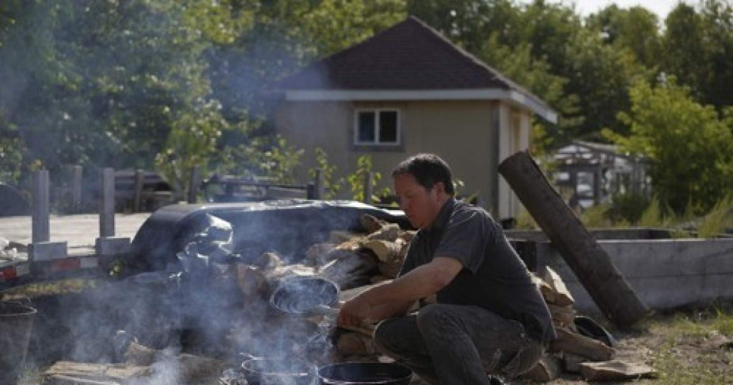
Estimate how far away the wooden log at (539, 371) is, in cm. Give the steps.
Opposite edges: (529, 382), (557, 357)
Actual size ≈ 24.8 cm
Size in pixels = √((557 − 529)² + (382 − 357)²) = 38 px
Focal length ≈ 1050 px
Depth = focal length × actual size / size in pixels = 1050 × 24.8 / 38 = 685.3 cm
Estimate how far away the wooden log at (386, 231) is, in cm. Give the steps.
Opposite edges: (368, 234), (401, 234)
Actual size ≈ 23.3 cm
Size in pixels = 401 − 368 = 33 px
Depth = focal length × actual size / size in pixels = 1050 × 23.3 / 33 = 741.4 cm
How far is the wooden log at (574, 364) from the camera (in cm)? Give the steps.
Opposite edges: (562, 360), (587, 360)
Actual size ≈ 17.9 cm
Size in pixels = 587 − 562 = 25 px
Depth = focal length × actual size / size in pixels = 1050 × 17.9 / 25 = 751.8 cm
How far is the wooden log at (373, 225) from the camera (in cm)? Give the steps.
Opposite edges: (364, 213), (377, 231)
Actual size ≈ 16.3 cm
Size in pixels = √((377 − 364)² + (231 − 213)²) = 22 px
Depth = focal length × actual size / size in pixels = 1050 × 16.3 / 22 = 778.0 cm
